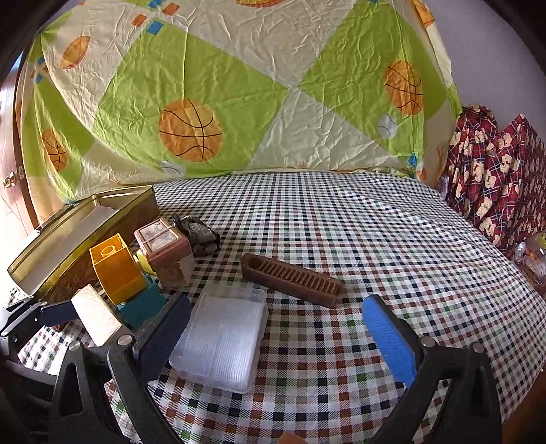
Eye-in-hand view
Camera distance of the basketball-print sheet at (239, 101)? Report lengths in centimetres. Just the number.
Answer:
38.8
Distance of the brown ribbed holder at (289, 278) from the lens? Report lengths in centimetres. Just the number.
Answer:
18.3
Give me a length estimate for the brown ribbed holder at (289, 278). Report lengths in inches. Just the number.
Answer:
3.8
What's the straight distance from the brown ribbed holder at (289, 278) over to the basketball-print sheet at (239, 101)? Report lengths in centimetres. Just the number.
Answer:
39.9
